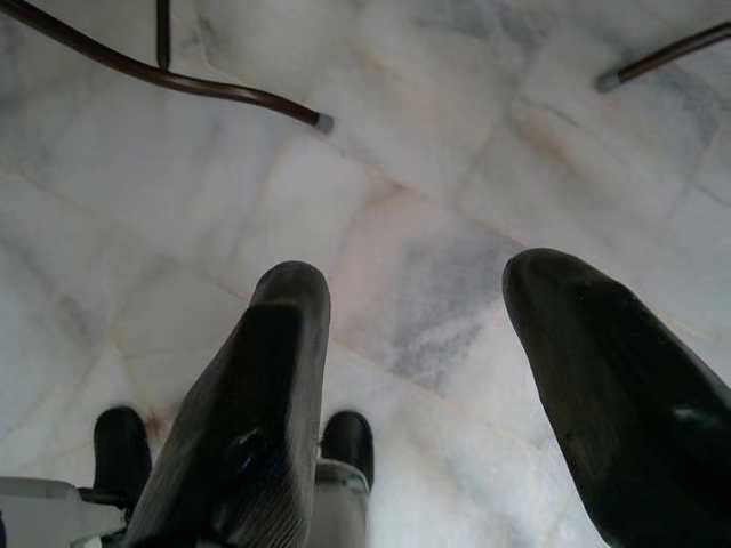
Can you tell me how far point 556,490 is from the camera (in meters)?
0.61

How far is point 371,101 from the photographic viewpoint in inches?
27.83

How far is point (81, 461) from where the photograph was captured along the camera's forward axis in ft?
2.11

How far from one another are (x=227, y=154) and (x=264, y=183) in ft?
0.25

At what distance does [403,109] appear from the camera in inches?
27.68

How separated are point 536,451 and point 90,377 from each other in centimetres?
63.1

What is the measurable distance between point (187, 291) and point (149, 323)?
7.1 centimetres

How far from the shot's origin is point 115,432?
2.008ft

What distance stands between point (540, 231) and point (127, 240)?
612mm

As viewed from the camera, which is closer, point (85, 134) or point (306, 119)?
point (306, 119)

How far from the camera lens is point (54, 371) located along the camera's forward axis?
664 mm

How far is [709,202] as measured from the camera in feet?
2.20

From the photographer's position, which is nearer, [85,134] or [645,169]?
[645,169]

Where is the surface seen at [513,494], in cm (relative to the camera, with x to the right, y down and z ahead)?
(19.8, 30.0, 61.5)

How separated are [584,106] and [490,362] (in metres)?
0.41

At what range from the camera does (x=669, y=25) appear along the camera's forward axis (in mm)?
710

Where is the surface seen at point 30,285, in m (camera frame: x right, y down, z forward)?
(-0.499, 0.023, 0.687)

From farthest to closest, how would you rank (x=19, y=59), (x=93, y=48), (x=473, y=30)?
(x=19, y=59), (x=473, y=30), (x=93, y=48)

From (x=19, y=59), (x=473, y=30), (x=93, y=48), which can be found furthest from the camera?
(x=19, y=59)

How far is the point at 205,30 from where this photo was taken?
74.7 cm

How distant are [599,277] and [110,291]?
28.59 inches

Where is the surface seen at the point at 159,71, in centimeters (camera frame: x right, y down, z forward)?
(-25.7, -24.9, 57.5)

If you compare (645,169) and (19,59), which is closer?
(645,169)
